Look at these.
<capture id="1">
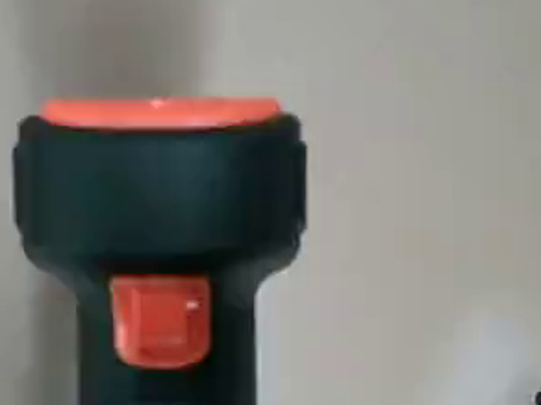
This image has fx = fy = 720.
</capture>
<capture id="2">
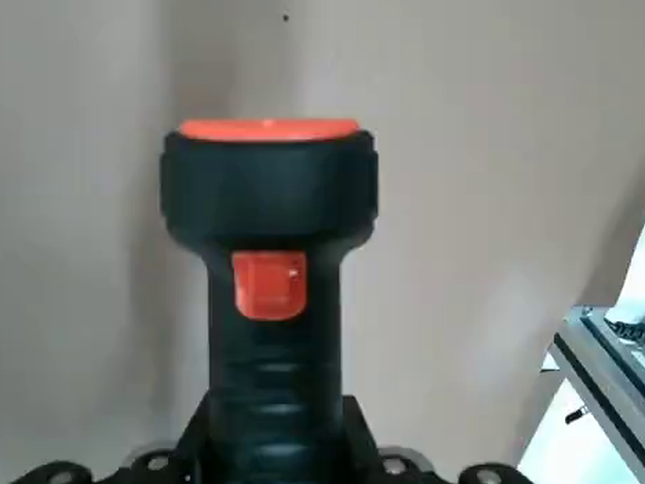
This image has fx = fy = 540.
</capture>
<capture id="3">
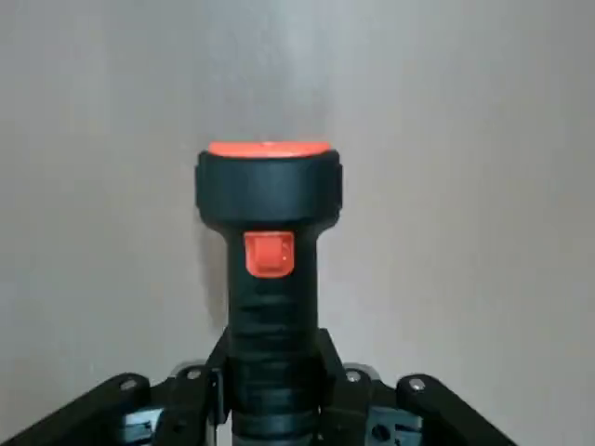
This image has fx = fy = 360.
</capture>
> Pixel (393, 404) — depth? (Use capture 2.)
It's about 46 cm away.
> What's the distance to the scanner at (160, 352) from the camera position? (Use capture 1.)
Maybe 11 cm.
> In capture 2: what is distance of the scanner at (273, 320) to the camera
11 cm from the camera.
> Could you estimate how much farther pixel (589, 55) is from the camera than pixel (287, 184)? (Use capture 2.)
By about 23 cm.
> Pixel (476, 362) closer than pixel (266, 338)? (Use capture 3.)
No
